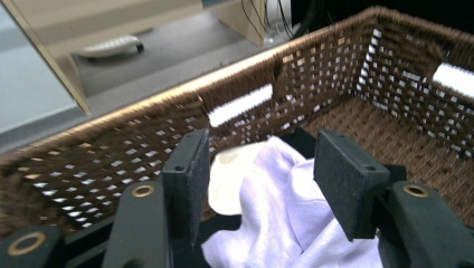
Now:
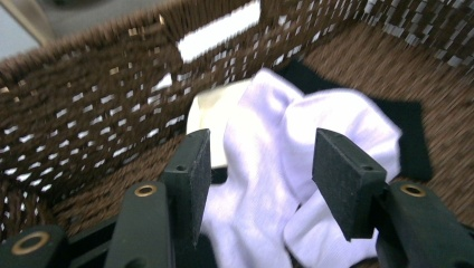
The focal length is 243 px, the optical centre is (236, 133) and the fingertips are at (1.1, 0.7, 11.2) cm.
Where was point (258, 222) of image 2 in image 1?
[267, 263]
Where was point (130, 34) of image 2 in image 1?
[178, 108]
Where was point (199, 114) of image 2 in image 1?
[220, 168]
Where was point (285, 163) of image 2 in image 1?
[290, 214]
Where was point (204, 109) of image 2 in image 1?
[223, 164]
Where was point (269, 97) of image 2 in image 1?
[279, 158]
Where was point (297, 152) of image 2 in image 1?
[301, 204]
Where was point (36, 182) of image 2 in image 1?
[81, 219]
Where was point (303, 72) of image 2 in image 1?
[306, 137]
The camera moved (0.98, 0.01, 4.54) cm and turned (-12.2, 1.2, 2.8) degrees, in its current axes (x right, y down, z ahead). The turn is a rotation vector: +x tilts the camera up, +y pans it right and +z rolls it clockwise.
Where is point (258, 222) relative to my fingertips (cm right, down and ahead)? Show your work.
Match in image 1: (267, 263)
Lens distortion: small
Without the rotation = (267, 263) rotated by (12.2, -1.2, -2.8) degrees = (264, 201)
Parallax in y = 201 - 222 = -21 px
Pixels from centre = 201 - 133 = 68 px
Depth = (focal length * move down - pixels from centre * move ahead) / parallax = (243 * 0.01 - 68 * 4.54) / (-21) = (2.43 - 308.72) / (-21) = -306.29 / (-21) = 14.6 cm
Right of the camera = (x - centre x) * depth / focal length = (258 - 236) * 14.6 / 243 = 1.3 cm
Down from the camera = (y - centre y) * depth / focal length = (222 - 133) * 14.6 / 243 = 5.3 cm
Offset = (right, down, depth) - fingertips = (1.3, 5.3, 14.6) - (1.1, 0.7, 11.2) = (0.2, 4.6, 3.4) cm
Between the fingers? no
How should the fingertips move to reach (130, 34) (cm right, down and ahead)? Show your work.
Match in image 1: (178, 108)
Lens distortion: small
Without the rotation = (178, 108) rotated by (12.2, -1.2, -2.8) degrees = (167, 57)
Parallax in x = 167 - 130 = 37 px
Pixels from centre = 167 - 236 = -69 px
Depth = (focal length * move right - pixels from centre * move ahead) / parallax = (243 * 0.98 - (-69) * 4.54) / 37 = (238.14 - (-313.26)) / 37 = 551.4 / 37 = 14.9 cm
Right of the camera ≈ -6.6 cm
Down from the camera ≈ -6.2 cm
Offset = (right, down, depth) - fingertips = (-6.6, -6.2, 14.9) - (1.1, 0.7, 11.2) = (-7.7, -6.9, 3.7) cm
Between the fingers? no
